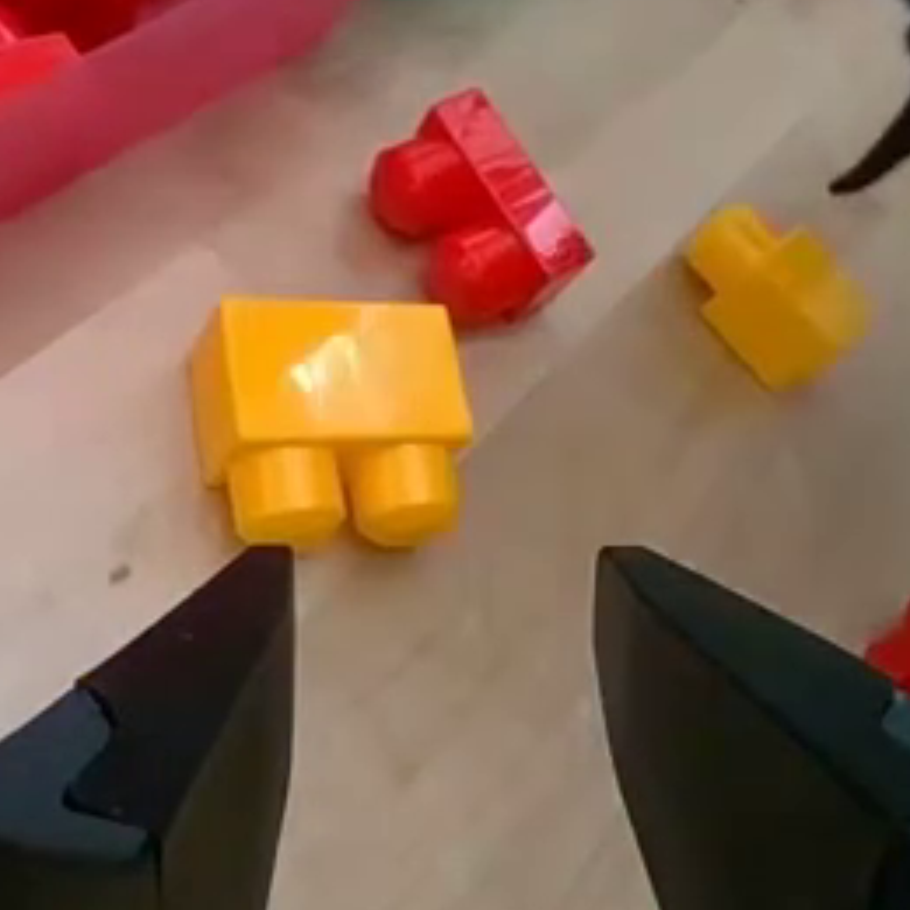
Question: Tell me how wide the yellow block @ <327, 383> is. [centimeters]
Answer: 7.1 cm

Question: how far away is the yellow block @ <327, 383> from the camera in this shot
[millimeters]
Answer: 283 mm

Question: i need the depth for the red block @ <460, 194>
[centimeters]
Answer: 33.3 cm

